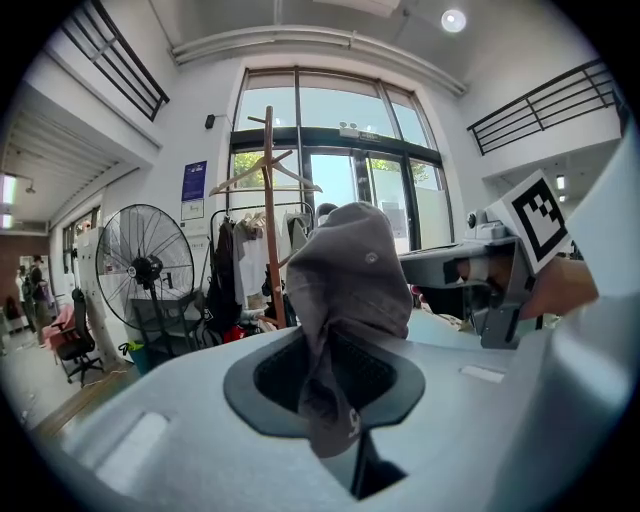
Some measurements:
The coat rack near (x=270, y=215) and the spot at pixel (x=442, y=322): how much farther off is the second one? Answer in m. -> Approx. 1.04 m
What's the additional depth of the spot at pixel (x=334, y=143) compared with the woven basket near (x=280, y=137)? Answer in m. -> I can't see the woven basket here.
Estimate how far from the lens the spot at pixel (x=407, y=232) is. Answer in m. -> Approx. 2.07 m
